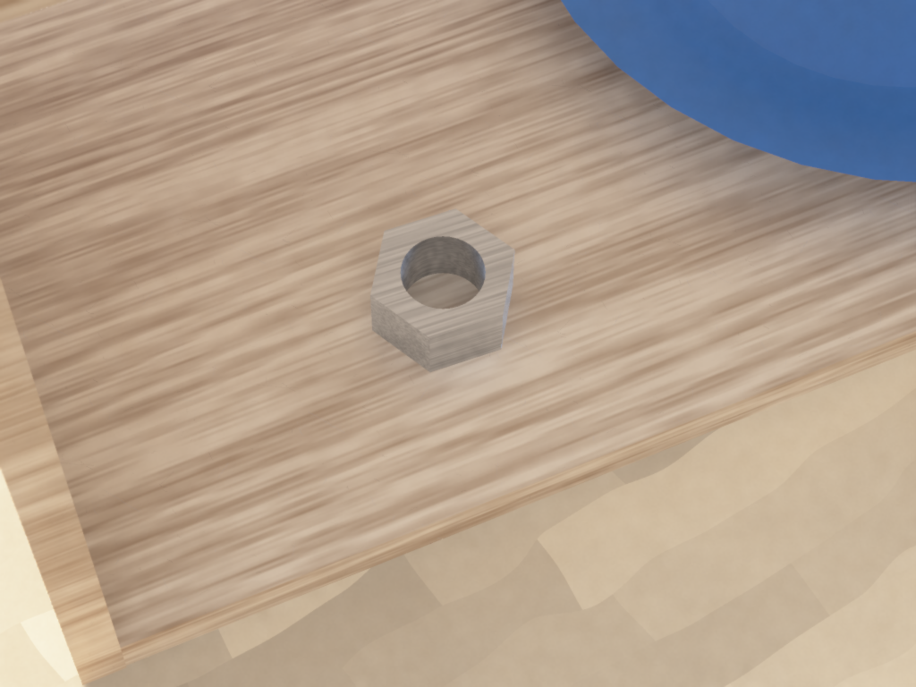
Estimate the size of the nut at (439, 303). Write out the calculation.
Actual span ≈ 4.0 cm
Edges: (427, 370), (456, 210)
Span in pixels = √((456 − 427)² + (370 − 210)²) = 163 px
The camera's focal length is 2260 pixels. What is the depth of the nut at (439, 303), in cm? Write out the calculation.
Depth = focal length × actual span / span in pixels = 2260 × 4.0 / 163 = 55.5 cm
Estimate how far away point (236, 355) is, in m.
0.550
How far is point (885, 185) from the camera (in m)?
0.576
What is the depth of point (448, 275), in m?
0.561
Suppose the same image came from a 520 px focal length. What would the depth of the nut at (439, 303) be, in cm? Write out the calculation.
Depth = focal length × actual span / span in pixels = 520 × 4.0 / 163 = 12.8 cm
